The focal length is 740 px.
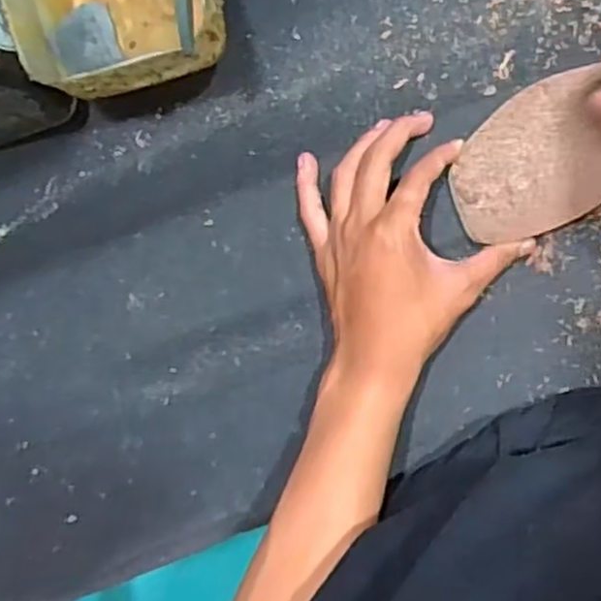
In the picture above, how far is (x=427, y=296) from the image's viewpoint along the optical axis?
0.435m

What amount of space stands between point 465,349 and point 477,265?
6.1cm

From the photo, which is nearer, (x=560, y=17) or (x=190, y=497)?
(x=560, y=17)

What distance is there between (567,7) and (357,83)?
6.08 inches

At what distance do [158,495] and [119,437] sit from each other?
48 mm

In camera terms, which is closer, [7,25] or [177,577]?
[7,25]

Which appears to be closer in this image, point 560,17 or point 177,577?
point 560,17

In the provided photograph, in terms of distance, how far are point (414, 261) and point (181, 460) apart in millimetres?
215

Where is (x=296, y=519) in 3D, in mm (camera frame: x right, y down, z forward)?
(0, 117, 418)

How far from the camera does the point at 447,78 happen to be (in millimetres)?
487

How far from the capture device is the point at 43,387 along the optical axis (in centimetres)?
55.1

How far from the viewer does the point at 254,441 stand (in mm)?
511

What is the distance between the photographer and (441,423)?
0.484m

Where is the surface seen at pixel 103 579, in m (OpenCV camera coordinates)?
(-0.130, 0.188, 0.551)

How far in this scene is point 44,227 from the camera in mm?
586

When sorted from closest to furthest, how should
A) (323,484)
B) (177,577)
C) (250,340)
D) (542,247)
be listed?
(323,484), (542,247), (250,340), (177,577)

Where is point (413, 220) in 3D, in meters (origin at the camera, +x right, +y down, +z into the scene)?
(0.067, -0.048, 0.431)

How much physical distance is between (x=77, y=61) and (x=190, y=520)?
31.2cm

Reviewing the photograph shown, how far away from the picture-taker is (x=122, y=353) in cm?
53.3

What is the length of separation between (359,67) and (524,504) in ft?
1.058

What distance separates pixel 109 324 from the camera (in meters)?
0.533

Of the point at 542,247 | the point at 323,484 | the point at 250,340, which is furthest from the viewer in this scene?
the point at 250,340

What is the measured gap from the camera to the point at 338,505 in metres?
0.413
